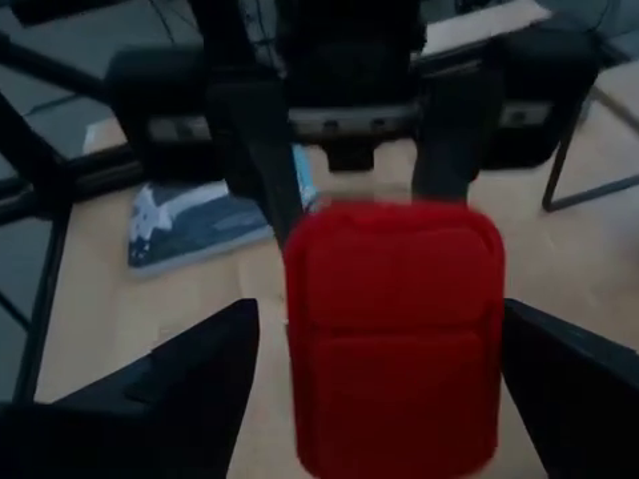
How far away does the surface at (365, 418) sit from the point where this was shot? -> ~96 mm.
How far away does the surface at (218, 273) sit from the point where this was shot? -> ~455 mm.
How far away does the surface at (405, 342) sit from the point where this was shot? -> ~92 mm.
